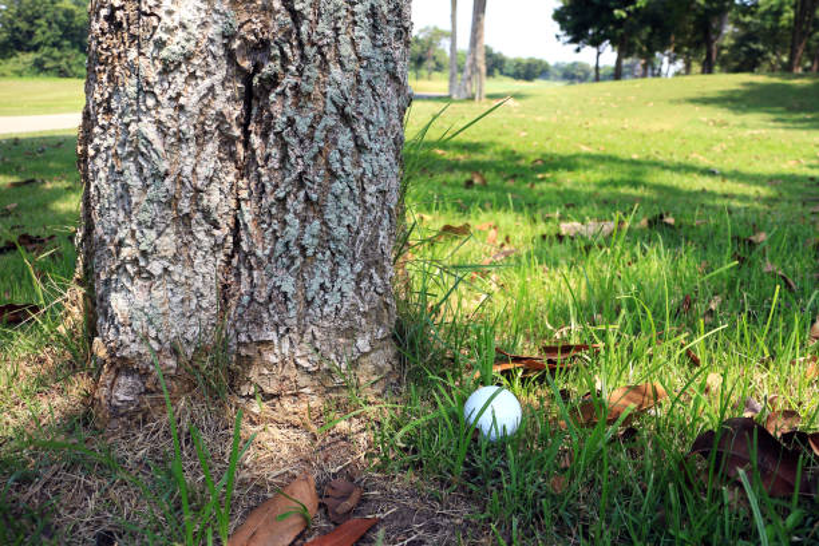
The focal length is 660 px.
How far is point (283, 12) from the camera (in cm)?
48.3
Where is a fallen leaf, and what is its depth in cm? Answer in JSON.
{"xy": [754, 455], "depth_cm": 47.1}
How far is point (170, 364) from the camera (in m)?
0.492
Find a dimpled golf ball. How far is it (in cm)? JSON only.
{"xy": [493, 412], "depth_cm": 48.7}
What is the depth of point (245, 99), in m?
0.487
